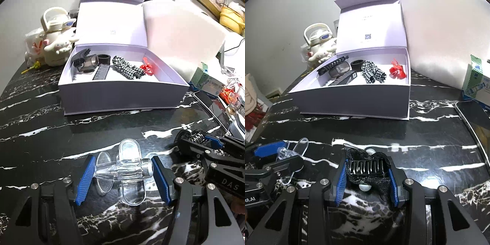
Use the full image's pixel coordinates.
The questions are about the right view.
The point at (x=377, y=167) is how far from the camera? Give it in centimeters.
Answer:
around 9.8 centimeters
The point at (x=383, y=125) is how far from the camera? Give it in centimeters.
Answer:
around 16.9 centimeters
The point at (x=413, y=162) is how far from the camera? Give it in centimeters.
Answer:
around 12.2 centimeters
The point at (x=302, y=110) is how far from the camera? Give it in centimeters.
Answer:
around 22.3 centimeters
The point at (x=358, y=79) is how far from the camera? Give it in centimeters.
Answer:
around 27.3 centimeters
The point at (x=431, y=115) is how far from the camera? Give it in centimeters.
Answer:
around 16.5 centimeters
